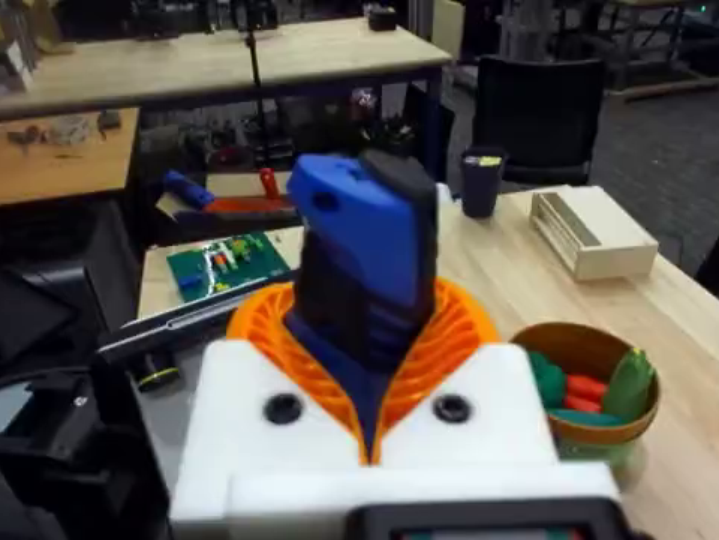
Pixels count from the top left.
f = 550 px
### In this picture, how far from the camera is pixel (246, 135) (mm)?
2597 millimeters.

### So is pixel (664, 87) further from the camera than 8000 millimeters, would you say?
No

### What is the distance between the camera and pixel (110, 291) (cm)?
Pixel (110, 291) sits about 158.6 centimeters away.

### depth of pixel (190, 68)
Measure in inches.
Pixel (190, 68) sits about 96.0 inches away.

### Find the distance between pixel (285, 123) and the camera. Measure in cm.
Its depth is about 260.3 centimeters.

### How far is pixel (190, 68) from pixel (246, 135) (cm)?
Straight line: 37.9 centimeters.

